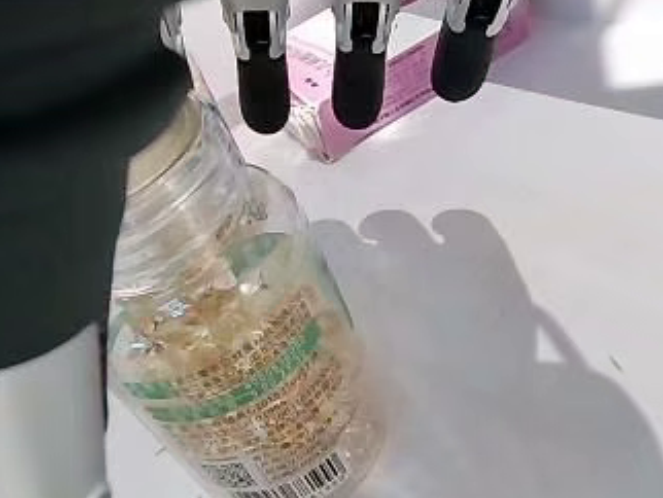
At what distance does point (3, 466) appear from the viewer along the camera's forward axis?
6.4cm

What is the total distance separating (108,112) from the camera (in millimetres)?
59

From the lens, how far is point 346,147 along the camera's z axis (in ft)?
0.832

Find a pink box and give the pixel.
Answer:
(384, 87)

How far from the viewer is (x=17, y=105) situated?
0.054 metres
